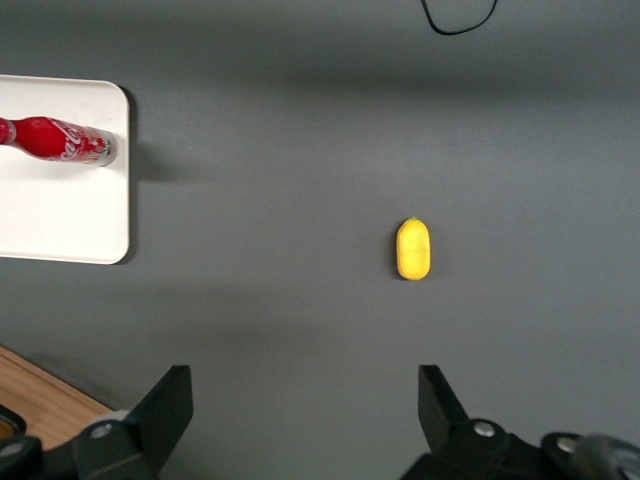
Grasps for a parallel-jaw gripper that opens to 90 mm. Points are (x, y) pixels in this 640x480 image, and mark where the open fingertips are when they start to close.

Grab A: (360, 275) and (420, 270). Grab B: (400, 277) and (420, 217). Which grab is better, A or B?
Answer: B

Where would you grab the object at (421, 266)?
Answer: [[388, 249], [431, 246]]

